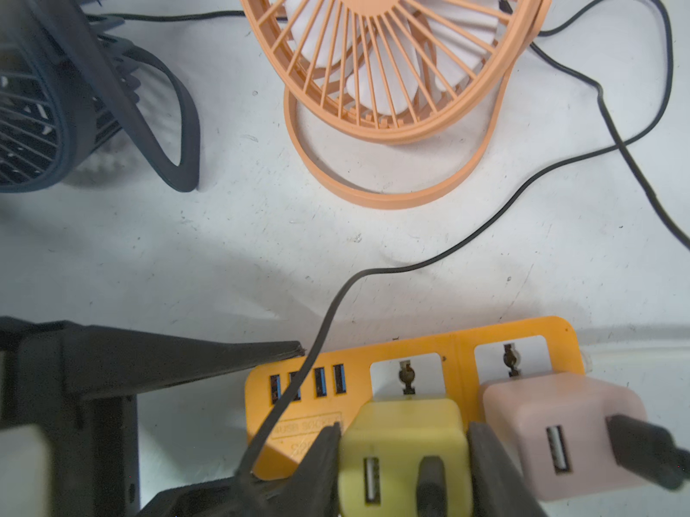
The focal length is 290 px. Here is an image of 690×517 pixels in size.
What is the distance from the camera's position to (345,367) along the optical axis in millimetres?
139

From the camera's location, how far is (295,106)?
0.661 feet

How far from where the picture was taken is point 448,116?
5.00 inches

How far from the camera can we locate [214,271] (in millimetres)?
188

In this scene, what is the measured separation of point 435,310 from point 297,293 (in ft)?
0.272

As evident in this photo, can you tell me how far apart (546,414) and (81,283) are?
0.255m

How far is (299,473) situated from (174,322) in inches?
5.81

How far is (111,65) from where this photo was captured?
14.1cm

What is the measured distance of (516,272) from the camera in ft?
0.534

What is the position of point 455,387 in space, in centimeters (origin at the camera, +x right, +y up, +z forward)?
(5.2, -5.5, 12.7)

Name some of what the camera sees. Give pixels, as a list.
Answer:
- thin black cable (492, 222)

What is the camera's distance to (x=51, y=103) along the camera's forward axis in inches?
5.40

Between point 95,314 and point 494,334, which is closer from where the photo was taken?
point 494,334

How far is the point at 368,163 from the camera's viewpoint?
0.189 m

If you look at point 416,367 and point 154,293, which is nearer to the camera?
point 416,367

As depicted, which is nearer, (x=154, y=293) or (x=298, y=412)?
(x=298, y=412)

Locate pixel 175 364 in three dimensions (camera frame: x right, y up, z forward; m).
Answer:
(-0.064, -0.038, 0.118)

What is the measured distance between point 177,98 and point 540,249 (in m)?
0.256
